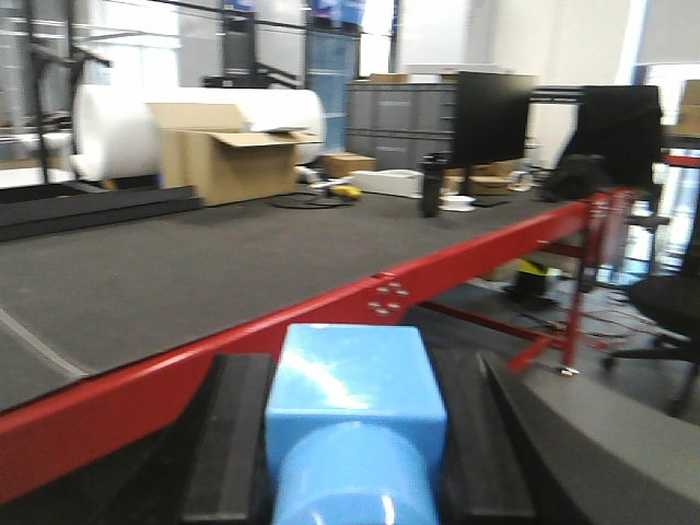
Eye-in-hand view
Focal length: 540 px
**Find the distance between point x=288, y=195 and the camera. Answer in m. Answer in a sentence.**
In camera coordinates, point x=288, y=195 has a depth of 2.0 meters.

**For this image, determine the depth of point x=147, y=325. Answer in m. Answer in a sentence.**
The camera is separated from point x=147, y=325 by 0.8 meters.

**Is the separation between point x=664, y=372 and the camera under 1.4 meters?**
no

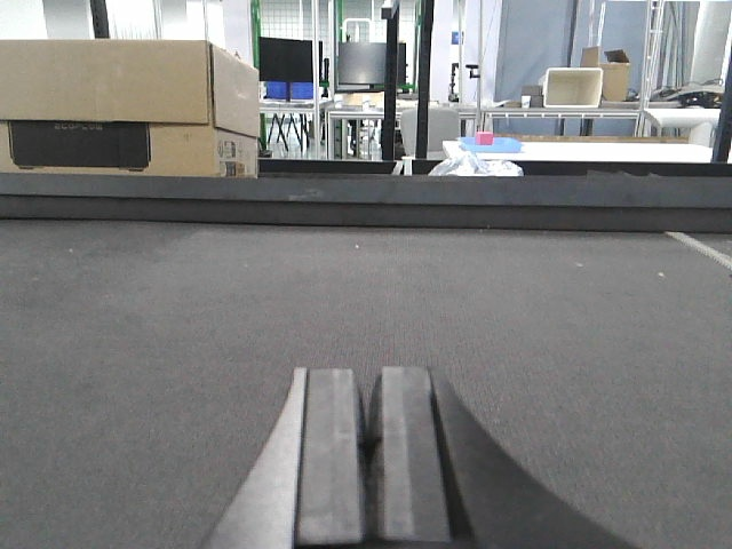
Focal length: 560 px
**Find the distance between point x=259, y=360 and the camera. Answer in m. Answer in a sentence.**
In camera coordinates, point x=259, y=360 has a depth of 0.5 meters.

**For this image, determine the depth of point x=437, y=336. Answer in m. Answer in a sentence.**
The camera is separated from point x=437, y=336 by 0.5 meters.

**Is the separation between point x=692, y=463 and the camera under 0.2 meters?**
no

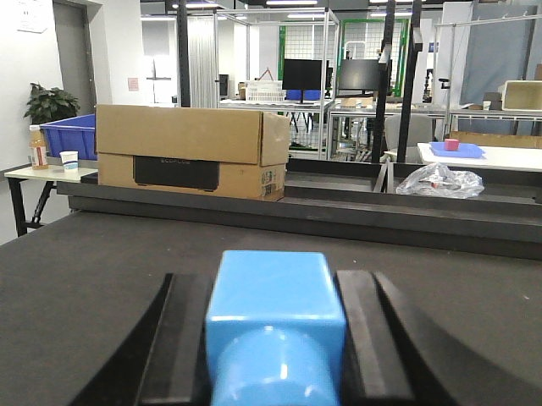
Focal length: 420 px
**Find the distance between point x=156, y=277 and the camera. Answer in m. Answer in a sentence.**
In camera coordinates, point x=156, y=277 has a depth of 0.8 meters.

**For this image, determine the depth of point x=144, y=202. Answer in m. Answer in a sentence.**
The camera is separated from point x=144, y=202 by 1.1 meters.

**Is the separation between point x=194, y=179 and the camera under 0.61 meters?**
no

